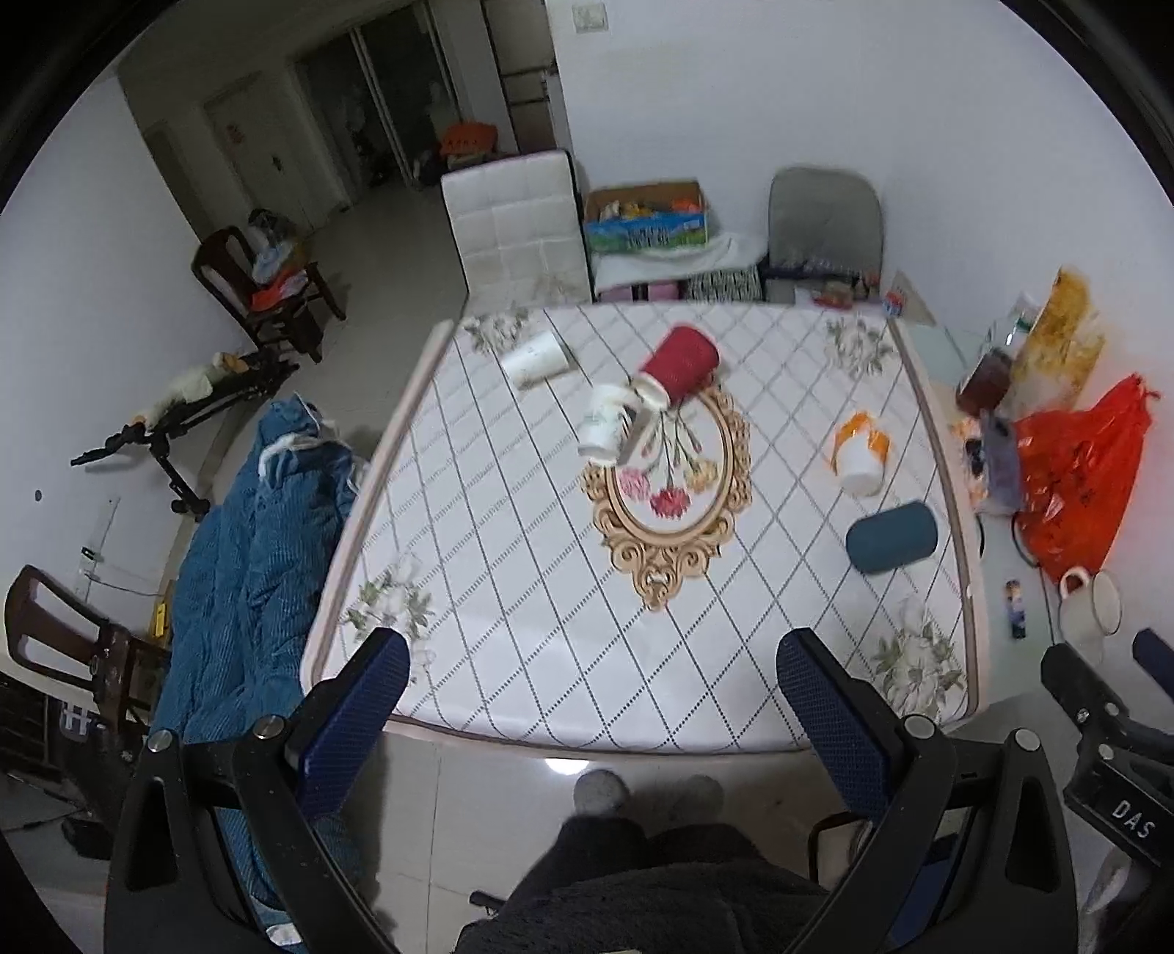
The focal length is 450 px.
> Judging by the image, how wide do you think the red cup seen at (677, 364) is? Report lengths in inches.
3.2in
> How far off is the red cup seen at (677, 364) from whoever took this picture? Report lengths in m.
0.610m
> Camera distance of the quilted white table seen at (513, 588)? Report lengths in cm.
55.8cm
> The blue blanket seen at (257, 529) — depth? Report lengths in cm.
92.0cm
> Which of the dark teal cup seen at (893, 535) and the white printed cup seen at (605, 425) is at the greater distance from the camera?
the white printed cup
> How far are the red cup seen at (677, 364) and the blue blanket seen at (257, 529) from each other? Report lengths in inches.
42.2in
